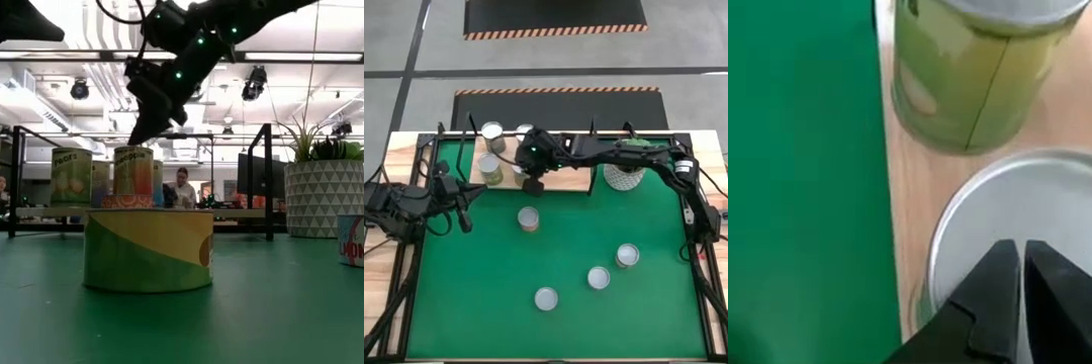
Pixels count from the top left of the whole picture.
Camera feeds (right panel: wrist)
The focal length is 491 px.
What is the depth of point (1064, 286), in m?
0.081
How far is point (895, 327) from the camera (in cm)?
23.9
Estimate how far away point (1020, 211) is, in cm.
11.9
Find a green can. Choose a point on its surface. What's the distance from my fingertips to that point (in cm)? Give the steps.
Where the fingertips would meet: at (1030, 267), depth ≈ 10.9 cm
Green can: at (987, 20), depth ≈ 14.2 cm
Ahead = object depth - fingertip depth = 14.2 - 10.9 = 3.3 cm
Right of the fingertips ≈ -0.9 cm
Down from the fingertips ≈ -6.6 cm
Total distance = sqrt(ahead^2 + right^2 + down^2) = sqrt(3.3^2 + (-0.9)^2 + (-6.6)^2) = 7.4 cm
